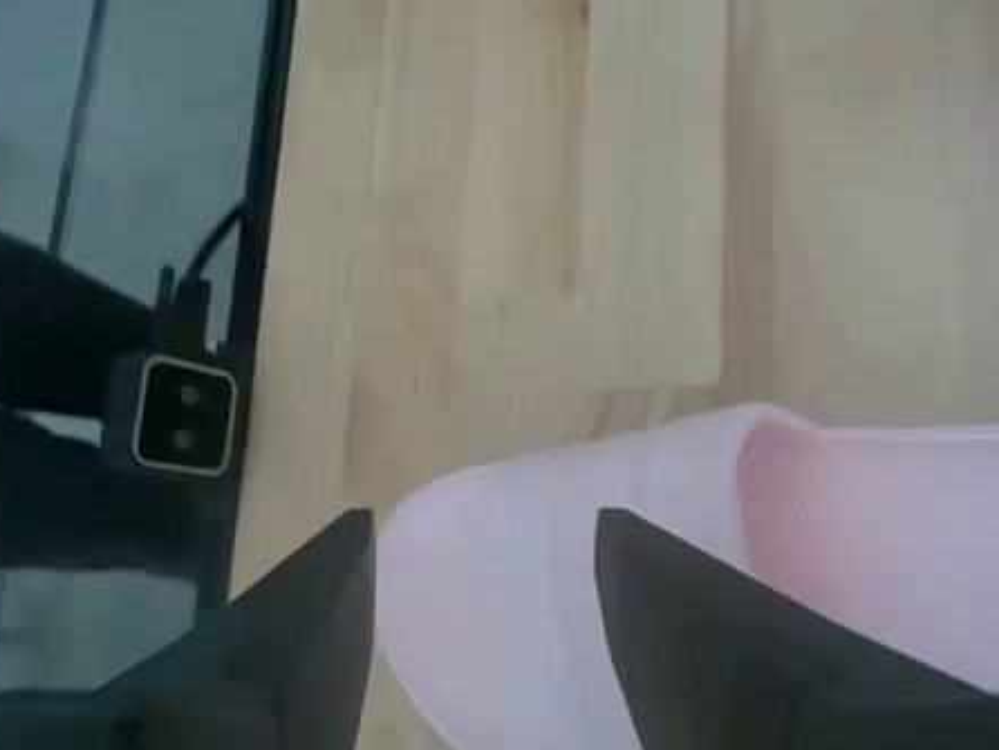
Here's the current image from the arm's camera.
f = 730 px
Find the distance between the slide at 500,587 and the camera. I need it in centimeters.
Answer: 19.4
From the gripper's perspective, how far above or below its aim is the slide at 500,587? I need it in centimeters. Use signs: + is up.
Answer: -5.7
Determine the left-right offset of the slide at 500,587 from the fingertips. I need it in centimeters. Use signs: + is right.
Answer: +0.9
